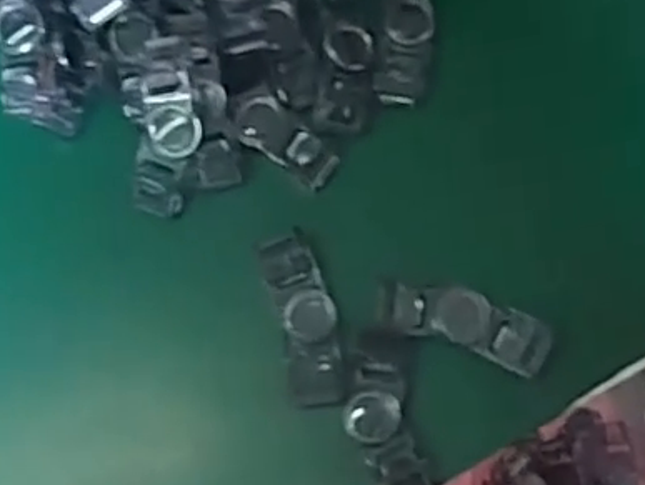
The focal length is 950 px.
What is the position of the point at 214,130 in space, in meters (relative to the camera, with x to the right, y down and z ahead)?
(-0.038, -0.039, 0.336)

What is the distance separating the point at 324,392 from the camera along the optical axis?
314mm

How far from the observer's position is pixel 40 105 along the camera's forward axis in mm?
339

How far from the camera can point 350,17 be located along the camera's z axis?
0.348 meters

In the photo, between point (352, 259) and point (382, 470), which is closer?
point (382, 470)

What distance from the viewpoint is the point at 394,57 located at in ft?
1.146

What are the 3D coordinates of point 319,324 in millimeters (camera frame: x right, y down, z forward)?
(-1, 28, 322)

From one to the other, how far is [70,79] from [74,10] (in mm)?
23

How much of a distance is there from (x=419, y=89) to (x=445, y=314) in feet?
0.273

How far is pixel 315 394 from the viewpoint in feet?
1.031

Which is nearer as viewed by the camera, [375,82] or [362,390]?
[362,390]

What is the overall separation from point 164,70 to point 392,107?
0.083 metres

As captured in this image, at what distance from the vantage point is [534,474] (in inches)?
22.51

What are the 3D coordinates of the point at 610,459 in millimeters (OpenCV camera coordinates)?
(182, 137, 595)

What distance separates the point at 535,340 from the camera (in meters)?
0.318

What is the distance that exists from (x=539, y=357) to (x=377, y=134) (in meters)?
0.099

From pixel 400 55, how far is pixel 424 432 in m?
0.135

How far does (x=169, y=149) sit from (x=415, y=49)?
0.096 metres

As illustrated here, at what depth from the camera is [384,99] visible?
13.79 inches

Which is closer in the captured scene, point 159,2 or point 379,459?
point 379,459

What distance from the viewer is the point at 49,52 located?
34.1cm
